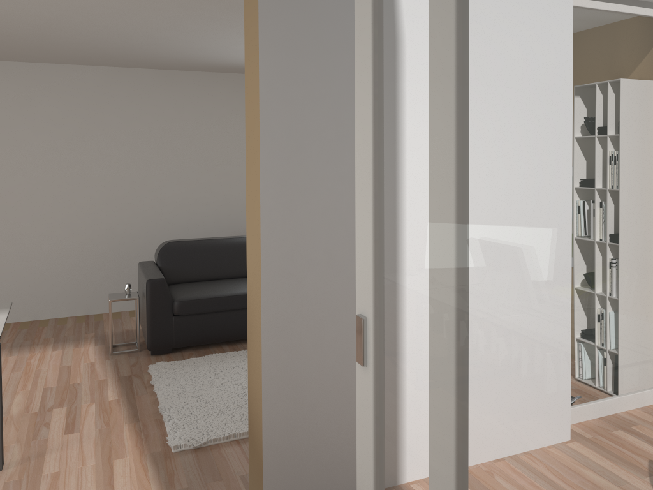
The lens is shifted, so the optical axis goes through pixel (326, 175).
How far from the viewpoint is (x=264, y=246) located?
251 centimetres

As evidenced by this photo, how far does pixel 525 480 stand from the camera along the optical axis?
1.15 meters

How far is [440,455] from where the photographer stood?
1.43m

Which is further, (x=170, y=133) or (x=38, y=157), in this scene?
(x=170, y=133)

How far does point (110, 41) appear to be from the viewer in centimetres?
469

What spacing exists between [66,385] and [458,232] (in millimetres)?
3771

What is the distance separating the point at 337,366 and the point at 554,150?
1.90 m

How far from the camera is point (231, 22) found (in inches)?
161

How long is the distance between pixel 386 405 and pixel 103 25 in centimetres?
354

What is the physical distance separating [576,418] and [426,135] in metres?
0.73

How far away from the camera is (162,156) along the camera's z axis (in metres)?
6.19

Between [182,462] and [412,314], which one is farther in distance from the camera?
[182,462]

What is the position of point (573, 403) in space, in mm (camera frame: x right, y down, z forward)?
(454, 419, 1031)

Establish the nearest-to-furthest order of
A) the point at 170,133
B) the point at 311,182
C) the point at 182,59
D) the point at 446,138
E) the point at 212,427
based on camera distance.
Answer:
the point at 446,138
the point at 311,182
the point at 212,427
the point at 182,59
the point at 170,133

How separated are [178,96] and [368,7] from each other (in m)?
4.87

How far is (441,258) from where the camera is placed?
1417mm

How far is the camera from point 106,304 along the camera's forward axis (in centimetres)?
600

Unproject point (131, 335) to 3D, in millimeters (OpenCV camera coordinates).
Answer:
(-1811, 1490, 5216)

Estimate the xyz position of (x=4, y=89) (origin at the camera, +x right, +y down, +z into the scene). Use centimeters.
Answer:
(-321, -86, 559)

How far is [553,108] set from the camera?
3.49ft

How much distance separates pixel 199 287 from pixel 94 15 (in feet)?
8.12

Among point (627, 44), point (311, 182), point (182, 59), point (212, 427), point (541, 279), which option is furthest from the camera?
point (182, 59)
